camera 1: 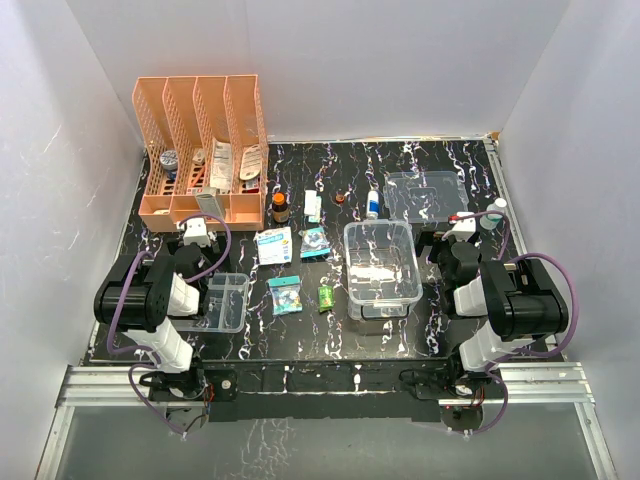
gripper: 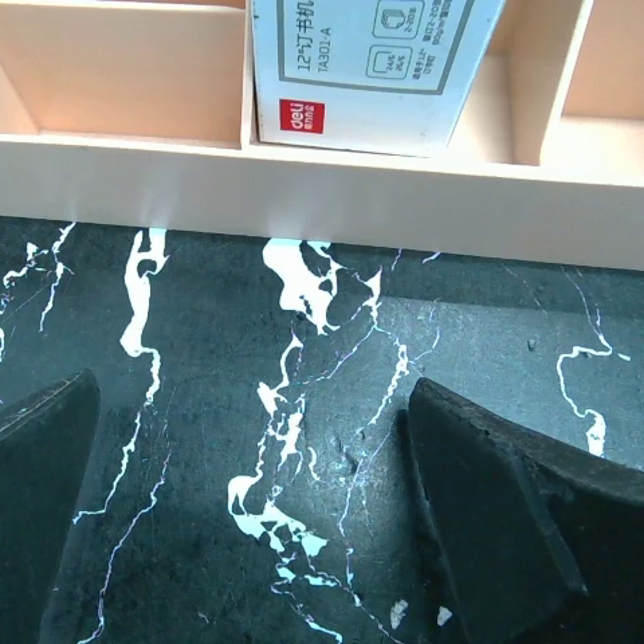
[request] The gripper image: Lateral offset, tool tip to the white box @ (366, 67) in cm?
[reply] 2.9 centimeters right.
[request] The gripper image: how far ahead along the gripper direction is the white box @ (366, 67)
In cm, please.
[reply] 5.0 centimeters.
